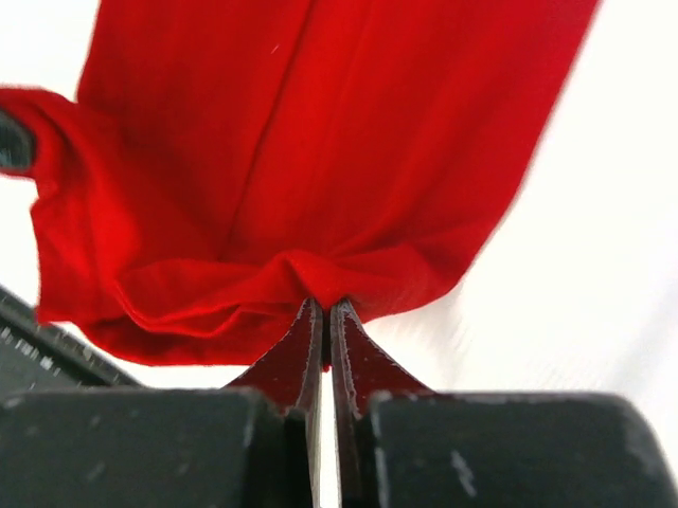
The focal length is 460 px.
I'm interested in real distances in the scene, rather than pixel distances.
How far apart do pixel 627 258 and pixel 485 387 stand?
0.275ft

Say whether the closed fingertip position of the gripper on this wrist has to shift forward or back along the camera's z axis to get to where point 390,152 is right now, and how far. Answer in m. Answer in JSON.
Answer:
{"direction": "forward", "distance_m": 0.056}

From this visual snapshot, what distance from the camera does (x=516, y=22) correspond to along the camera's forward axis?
7.62 inches

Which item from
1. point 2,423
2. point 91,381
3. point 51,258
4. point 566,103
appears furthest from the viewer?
point 91,381

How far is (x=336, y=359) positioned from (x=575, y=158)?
0.534 ft

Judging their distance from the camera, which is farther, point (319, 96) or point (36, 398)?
point (319, 96)

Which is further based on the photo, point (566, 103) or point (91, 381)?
point (91, 381)

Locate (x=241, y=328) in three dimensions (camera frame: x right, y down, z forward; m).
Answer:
(-0.037, 0.028, 0.172)

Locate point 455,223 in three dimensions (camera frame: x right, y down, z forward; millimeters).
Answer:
(52, -13, 205)

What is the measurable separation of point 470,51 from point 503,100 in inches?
0.99

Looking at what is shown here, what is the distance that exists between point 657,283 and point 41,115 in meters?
0.253

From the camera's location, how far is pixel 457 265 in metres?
0.207

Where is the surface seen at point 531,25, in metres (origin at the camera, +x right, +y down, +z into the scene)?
(0.081, -0.097, 0.194)

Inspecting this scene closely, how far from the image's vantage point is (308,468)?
55 mm

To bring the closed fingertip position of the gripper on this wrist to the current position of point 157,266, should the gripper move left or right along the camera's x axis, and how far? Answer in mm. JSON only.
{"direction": "left", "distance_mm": 64}

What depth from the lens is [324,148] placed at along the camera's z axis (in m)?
0.210

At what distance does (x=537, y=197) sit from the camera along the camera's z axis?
0.671 feet

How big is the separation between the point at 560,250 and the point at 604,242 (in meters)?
0.018

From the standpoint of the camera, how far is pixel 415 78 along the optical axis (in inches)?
7.91

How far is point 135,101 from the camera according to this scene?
22.8cm

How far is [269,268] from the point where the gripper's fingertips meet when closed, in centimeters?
2.4

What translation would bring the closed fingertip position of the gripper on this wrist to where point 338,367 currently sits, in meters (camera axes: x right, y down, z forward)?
(0.003, 0.004, -0.060)

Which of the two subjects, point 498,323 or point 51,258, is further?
point 498,323

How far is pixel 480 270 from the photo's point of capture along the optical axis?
8.28 inches

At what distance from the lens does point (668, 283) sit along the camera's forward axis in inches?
7.69

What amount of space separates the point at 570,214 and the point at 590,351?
2.42 inches

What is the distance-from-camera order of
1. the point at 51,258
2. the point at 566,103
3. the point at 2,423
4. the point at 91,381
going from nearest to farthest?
the point at 2,423 → the point at 51,258 → the point at 566,103 → the point at 91,381
